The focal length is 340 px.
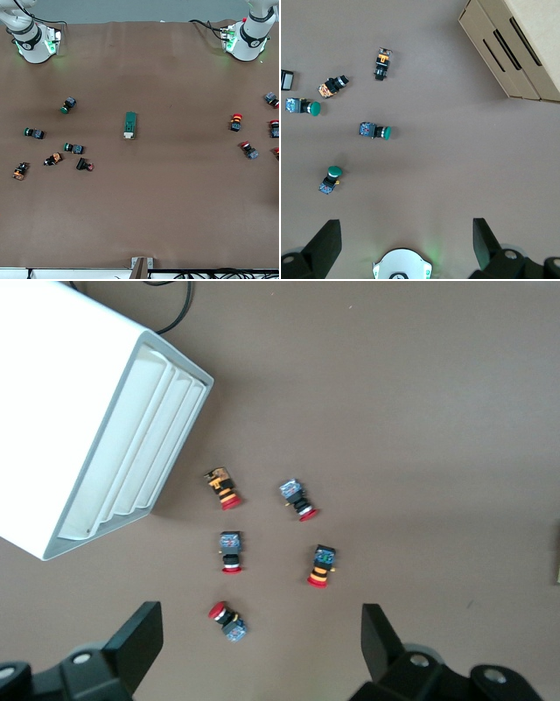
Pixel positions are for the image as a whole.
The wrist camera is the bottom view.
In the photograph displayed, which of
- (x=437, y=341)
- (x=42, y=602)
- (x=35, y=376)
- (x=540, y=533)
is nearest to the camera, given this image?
(x=35, y=376)

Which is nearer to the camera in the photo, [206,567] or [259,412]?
[259,412]

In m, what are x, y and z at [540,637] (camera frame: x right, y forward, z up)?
(0.505, 0.660, -0.280)

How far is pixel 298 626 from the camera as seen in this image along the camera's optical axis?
2.223 feet

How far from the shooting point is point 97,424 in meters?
0.347

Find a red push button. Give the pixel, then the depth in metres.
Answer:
(228, 620), 0.660 metres

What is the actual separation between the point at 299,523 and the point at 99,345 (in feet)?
1.412

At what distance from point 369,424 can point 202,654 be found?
22.27 inches

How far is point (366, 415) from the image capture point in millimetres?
614

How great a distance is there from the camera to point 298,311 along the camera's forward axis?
1.946 ft

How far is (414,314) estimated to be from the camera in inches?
23.06

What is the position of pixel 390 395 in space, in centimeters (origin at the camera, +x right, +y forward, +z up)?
(19.4, 60.7, 17.9)

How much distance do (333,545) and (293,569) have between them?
0.303 ft

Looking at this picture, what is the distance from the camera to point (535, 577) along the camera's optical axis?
2.111ft

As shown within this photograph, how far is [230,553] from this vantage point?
63.3 centimetres

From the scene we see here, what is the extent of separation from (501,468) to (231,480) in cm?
50.0

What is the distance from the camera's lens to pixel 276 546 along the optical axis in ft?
2.150
